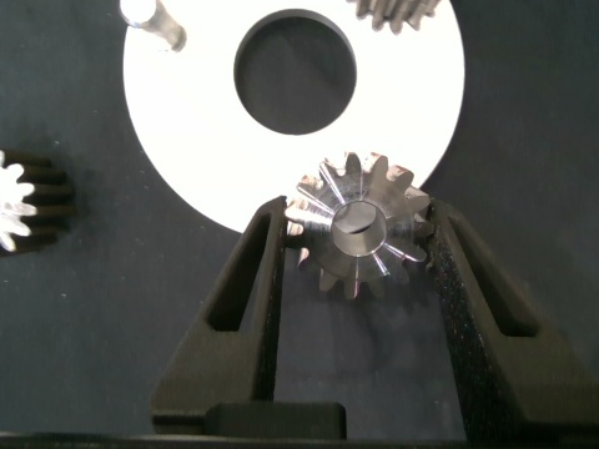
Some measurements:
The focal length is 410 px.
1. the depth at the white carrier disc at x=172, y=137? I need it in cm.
around 16.6 centimetres
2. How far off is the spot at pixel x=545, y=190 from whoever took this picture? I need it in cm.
around 17.4 centimetres
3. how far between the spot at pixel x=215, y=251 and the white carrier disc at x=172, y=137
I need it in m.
around 0.050 metres
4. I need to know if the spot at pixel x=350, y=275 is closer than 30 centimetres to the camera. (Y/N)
Y
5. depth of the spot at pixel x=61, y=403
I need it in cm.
around 18.4 centimetres
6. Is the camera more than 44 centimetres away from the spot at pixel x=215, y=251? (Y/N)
N
